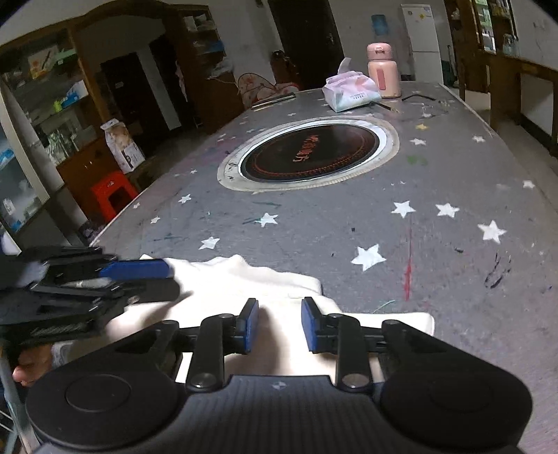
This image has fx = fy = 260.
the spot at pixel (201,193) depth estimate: 389 mm.
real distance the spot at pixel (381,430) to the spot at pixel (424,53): 4525 mm.
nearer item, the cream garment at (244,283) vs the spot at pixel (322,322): The spot at pixel (322,322).
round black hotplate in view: Yes.
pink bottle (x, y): (384,70)
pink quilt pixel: Can't see any pink quilt.
